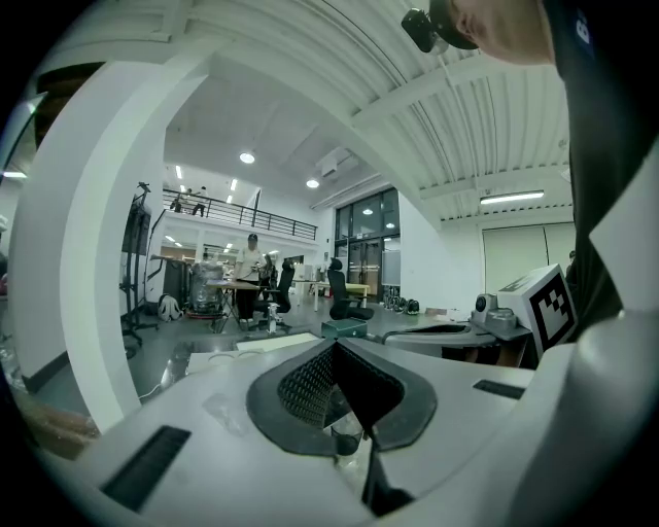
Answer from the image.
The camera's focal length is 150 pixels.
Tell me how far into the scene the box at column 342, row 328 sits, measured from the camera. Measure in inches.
32.1 inches
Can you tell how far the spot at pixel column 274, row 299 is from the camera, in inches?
91.4 inches
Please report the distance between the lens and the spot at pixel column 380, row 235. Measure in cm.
574.3 centimeters
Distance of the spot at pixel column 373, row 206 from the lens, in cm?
631.3 centimeters
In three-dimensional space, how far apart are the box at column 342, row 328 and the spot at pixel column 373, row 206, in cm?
638.1 centimeters
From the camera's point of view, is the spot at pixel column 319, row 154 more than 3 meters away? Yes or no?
Yes
